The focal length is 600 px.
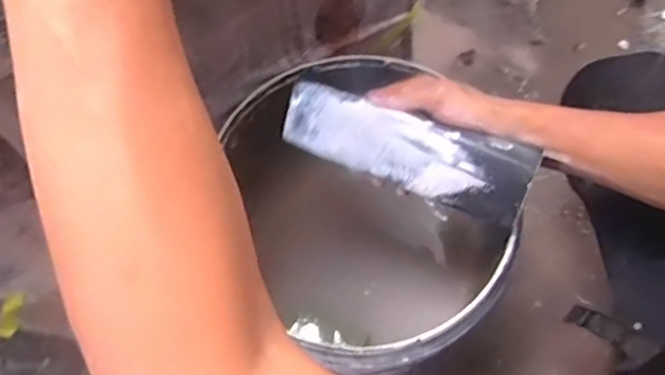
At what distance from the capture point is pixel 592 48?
3.403 ft

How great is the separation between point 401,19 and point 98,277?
1.901ft

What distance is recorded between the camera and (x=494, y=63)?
1.02 metres

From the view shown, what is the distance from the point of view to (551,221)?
85.6cm

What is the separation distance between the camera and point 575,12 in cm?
106.1

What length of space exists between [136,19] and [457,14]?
928 millimetres

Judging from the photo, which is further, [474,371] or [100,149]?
[474,371]

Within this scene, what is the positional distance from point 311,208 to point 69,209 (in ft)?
2.03

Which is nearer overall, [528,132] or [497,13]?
[528,132]

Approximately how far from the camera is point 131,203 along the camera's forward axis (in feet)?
0.72

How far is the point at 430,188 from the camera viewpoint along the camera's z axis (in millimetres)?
538

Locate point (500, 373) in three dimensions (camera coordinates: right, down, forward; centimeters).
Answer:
(23.2, 25.7, 83.4)

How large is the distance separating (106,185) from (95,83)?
3.7 centimetres

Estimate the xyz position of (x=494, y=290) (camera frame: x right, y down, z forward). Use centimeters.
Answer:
(14.4, 9.1, 53.6)

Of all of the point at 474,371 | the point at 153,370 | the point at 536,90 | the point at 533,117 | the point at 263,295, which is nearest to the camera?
the point at 153,370

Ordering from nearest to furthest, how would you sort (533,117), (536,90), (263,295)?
(263,295) < (533,117) < (536,90)

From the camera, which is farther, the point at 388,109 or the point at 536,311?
the point at 536,311

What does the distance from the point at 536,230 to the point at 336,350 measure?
1.502ft

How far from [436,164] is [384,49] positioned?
270mm

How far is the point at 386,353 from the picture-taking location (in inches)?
20.28

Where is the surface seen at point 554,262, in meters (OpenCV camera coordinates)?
(0.315, 0.107, 0.856)

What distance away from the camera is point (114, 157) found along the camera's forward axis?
0.715 feet

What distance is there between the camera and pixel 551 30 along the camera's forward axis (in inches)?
41.56
